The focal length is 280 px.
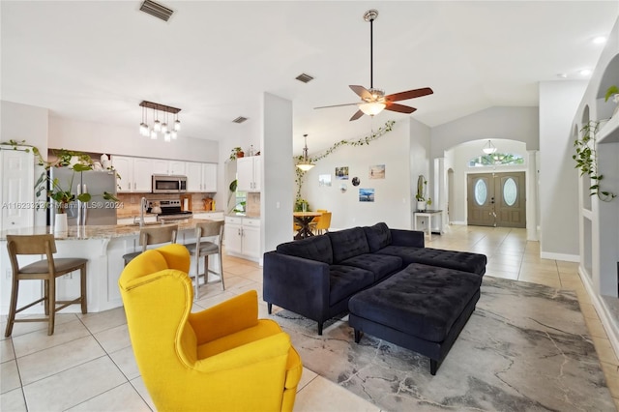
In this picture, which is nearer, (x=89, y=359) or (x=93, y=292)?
(x=89, y=359)

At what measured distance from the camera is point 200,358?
155cm

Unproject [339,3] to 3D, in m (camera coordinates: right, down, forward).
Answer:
(0.33, -2.20, 3.04)

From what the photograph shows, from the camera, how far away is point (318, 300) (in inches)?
103

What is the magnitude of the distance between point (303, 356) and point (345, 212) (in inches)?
289

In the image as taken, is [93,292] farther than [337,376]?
Yes

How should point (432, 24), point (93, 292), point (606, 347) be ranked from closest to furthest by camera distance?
point (606, 347), point (93, 292), point (432, 24)

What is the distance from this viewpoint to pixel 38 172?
485cm

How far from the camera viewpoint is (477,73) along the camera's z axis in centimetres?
545

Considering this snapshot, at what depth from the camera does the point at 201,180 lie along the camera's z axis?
296 inches

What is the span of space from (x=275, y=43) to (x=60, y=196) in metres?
3.16

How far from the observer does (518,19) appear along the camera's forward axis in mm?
3555

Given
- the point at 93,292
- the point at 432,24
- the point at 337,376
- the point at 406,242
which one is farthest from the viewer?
the point at 406,242

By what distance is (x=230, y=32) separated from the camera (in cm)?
329

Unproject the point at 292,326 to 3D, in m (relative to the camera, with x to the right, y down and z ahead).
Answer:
(-0.17, 1.23, 2.86)

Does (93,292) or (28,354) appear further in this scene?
(93,292)

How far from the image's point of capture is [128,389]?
6.34 feet

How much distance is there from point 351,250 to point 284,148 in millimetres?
2554

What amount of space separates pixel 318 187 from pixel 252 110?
16.2 feet

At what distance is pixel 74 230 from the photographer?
3.36 metres

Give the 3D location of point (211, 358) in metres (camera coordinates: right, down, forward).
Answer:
(-0.46, 0.71, 1.30)

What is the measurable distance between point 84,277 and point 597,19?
258 inches

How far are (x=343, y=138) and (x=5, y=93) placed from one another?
7.51 metres
